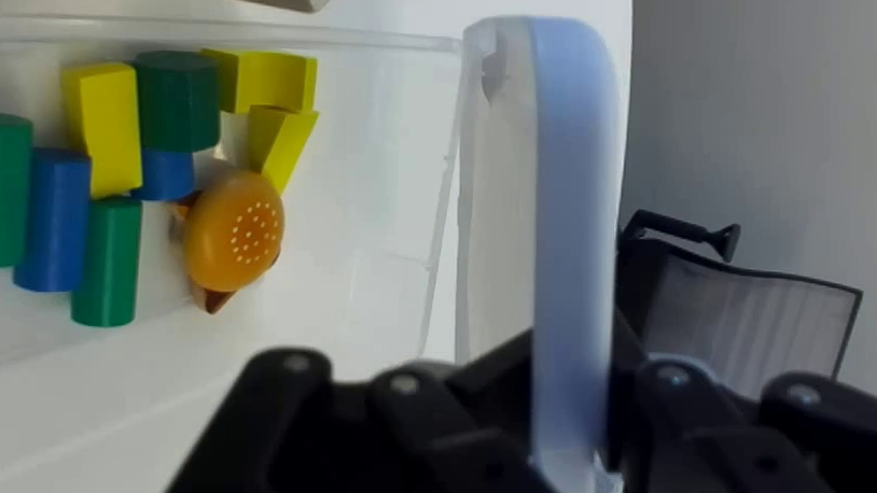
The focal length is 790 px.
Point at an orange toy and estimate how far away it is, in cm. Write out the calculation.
Position in the image: (231, 214)
Opposite edges: (184, 265), (281, 203)
Size in the image = √((281 - 184)² + (265 - 203)²) = 115 px
Actual size ≈ 6.9 cm
Depth = focal length × actual size / size in the image = 790 × 6.9 / 115 = 47.4 cm
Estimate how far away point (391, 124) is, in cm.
59.9
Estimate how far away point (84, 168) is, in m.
0.359
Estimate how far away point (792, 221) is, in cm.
275.5
